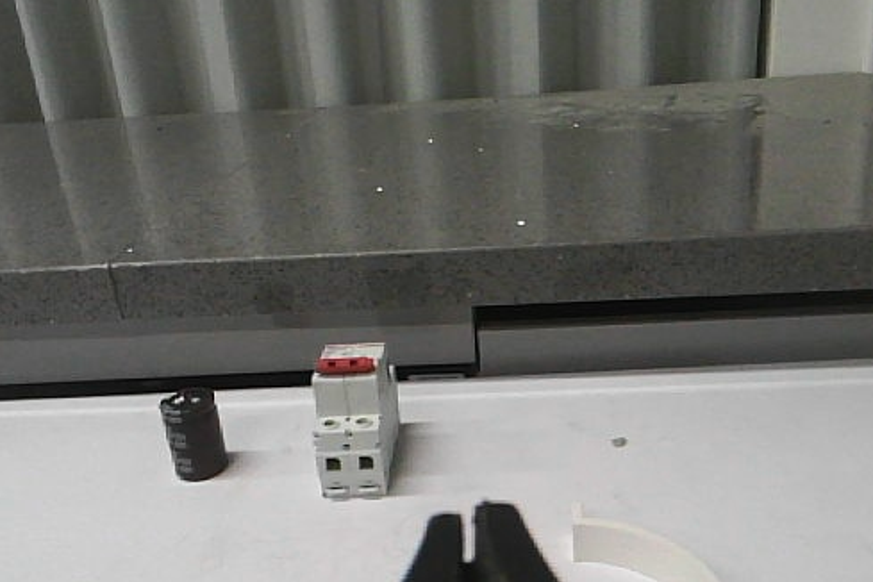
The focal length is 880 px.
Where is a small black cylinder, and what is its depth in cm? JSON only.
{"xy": [191, 420], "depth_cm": 48.7}
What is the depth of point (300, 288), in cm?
56.2
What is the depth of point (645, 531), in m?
0.40
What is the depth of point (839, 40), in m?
1.08
